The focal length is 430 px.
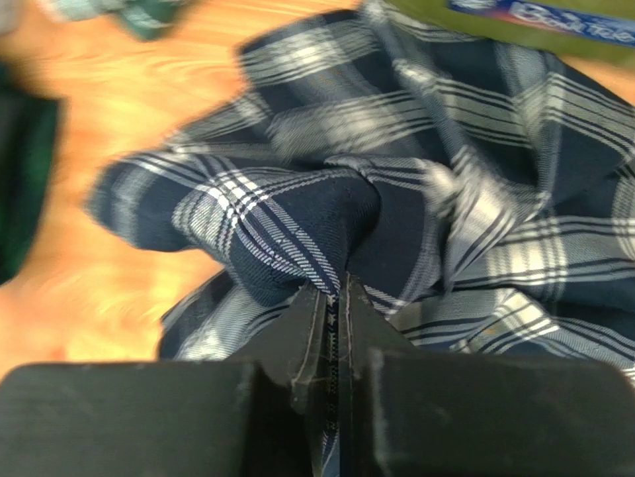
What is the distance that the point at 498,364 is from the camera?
3.4 cm

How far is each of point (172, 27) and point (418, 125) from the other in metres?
0.216

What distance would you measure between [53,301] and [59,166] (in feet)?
0.389

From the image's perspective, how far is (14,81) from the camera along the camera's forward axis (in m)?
0.375

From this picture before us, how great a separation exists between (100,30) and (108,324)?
0.246 meters

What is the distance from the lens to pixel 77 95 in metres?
0.363

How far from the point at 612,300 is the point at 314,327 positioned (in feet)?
0.740

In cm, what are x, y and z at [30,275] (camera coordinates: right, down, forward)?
(-25.7, 3.3, 38.8)

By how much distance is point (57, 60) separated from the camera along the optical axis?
36.5 centimetres

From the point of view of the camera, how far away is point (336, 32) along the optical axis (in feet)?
0.925

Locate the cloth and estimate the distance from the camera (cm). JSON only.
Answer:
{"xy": [529, 198], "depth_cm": 24.3}

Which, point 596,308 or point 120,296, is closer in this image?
point 596,308

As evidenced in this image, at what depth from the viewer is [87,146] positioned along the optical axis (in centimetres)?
36.4

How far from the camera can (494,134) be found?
0.846ft

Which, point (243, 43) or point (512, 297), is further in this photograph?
point (243, 43)

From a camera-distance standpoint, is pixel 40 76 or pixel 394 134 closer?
pixel 394 134

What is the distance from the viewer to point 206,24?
33.0 centimetres

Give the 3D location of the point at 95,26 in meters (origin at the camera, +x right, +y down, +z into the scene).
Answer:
(-0.183, -0.174, 0.354)
